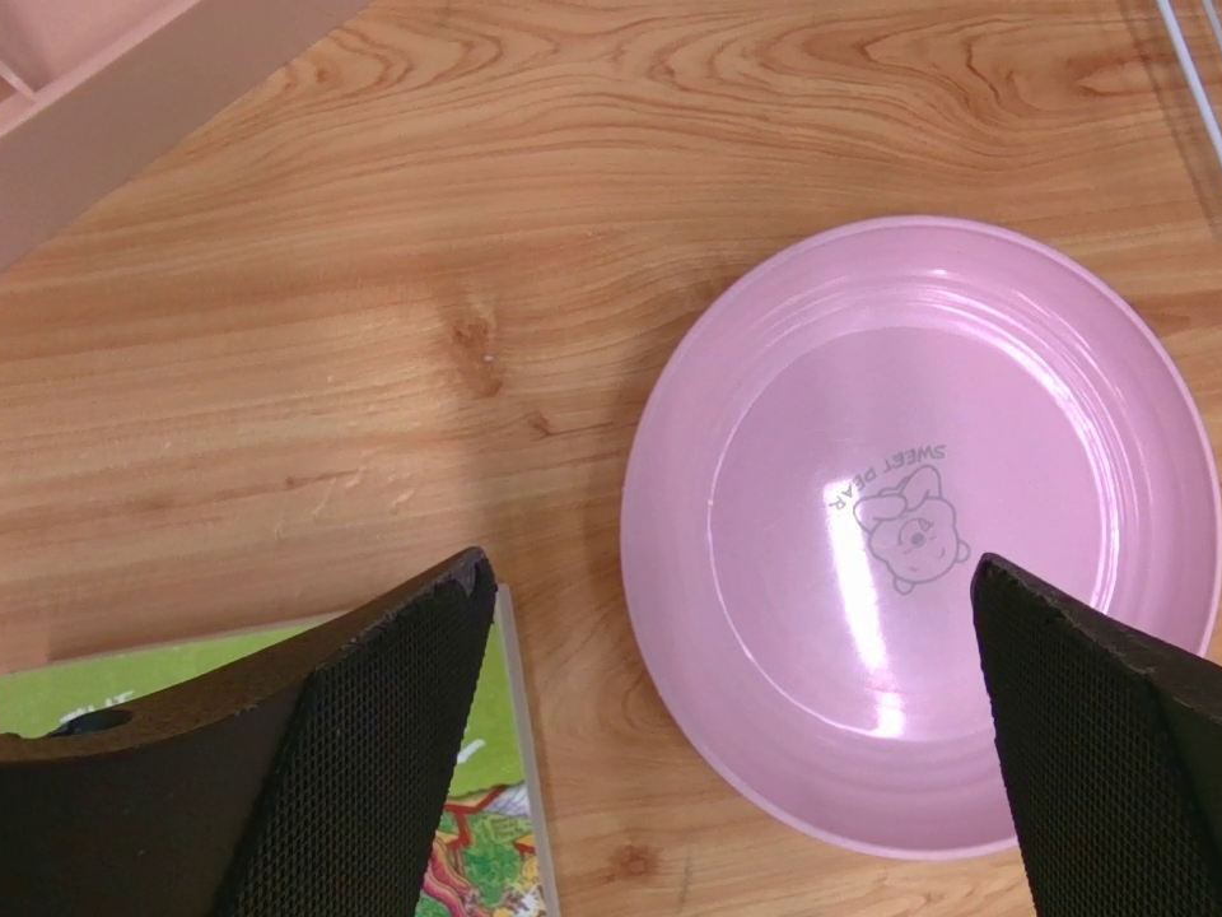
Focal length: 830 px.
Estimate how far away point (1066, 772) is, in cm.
10.5
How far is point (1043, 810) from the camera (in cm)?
11.3
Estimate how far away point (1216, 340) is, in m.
0.311
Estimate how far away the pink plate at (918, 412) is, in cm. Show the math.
True span ≈ 19.6 cm
Opposite edges: (694, 744), (1127, 306)
Apparent span = √((1127 - 694)² + (744 - 306)²) = 616 px
Distance = focal length · true span / apparent span = 830 · 19.6 / 616 = 26.4 cm
